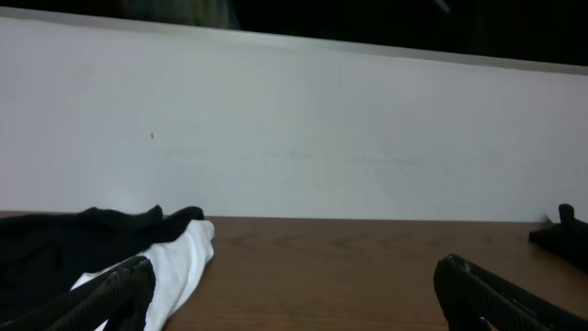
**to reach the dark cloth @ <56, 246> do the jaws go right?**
no

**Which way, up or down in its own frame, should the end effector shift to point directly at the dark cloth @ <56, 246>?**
down

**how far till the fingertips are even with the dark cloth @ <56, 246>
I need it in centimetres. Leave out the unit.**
22.8

